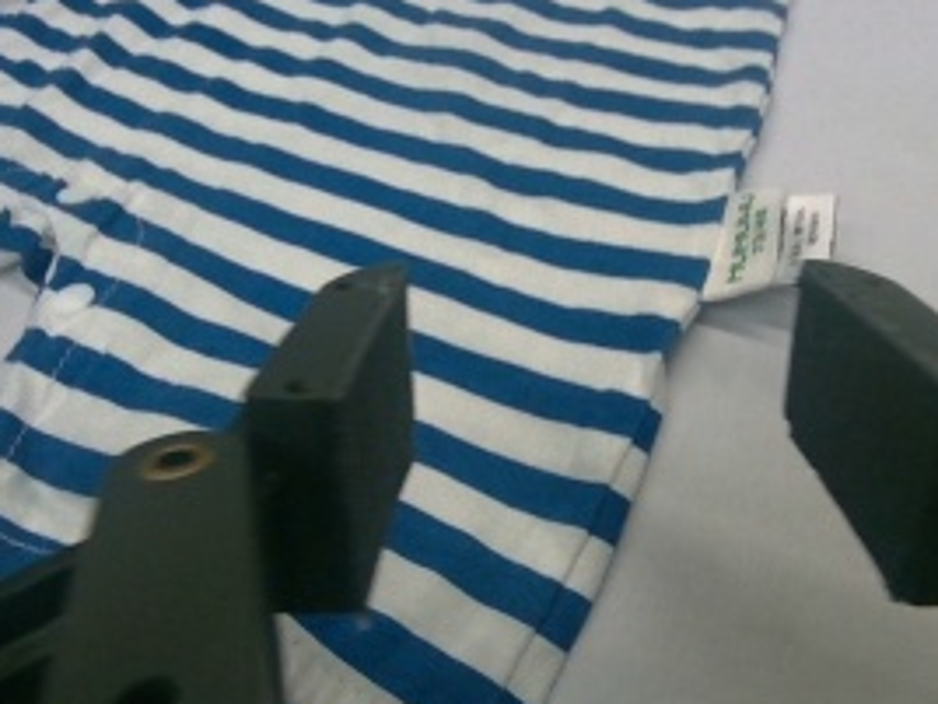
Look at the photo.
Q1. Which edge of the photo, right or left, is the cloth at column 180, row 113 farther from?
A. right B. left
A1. A

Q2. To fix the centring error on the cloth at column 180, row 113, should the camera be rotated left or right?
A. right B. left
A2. B

